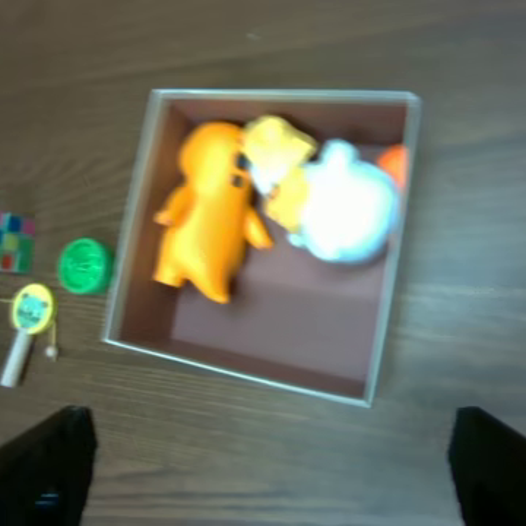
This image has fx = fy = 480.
How far are the tips of the gripper jaws from the orange toy at pixel (208, 216)? A rough figure will do. Answer: Around 28 cm
Which one are the fingertips closer to: the green round disc at pixel (85, 263) or the container at pixel (292, 338)? Answer: The container
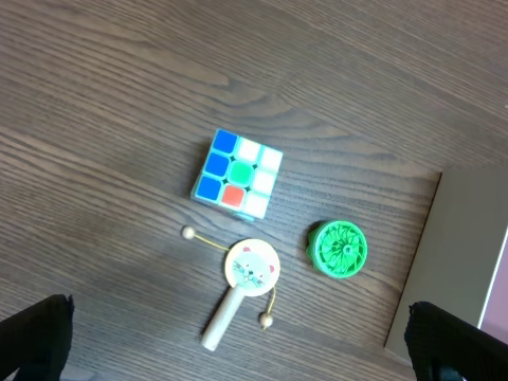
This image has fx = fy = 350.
How far are the tips of the gripper jaws from the coloured puzzle cube at pixel (238, 174)? A rough figure will do. Answer: Around 17 cm
